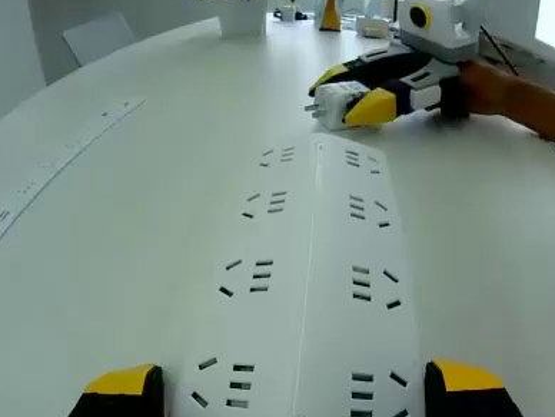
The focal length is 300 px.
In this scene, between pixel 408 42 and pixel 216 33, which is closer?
pixel 408 42

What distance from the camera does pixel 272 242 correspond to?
0.403 feet

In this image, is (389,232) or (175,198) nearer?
(389,232)

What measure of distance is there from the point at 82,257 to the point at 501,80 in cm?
41.8

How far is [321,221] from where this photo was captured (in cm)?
12.8

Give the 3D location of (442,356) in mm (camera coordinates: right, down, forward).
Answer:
(76, 67, 112)

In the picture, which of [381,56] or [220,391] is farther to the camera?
[381,56]

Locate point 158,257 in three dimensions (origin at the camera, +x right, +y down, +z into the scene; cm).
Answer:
(-7.0, 2.8, 16.6)

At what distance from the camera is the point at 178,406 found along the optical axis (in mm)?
78

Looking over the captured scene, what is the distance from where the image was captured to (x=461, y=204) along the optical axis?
0.191 m

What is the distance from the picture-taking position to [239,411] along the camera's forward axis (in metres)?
0.073

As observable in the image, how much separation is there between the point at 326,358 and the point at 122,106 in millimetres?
415

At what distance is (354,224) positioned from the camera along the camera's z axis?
130 millimetres

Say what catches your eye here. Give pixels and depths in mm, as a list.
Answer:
- round white table (102, 285): 150 mm
- wide white power strip (309, 300): 100 mm
- long thin white strip (59, 164): 267 mm

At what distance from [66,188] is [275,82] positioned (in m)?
0.292

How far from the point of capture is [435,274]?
14.8cm

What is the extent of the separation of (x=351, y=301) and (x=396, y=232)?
0.048 metres

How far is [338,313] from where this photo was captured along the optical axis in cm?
9.7
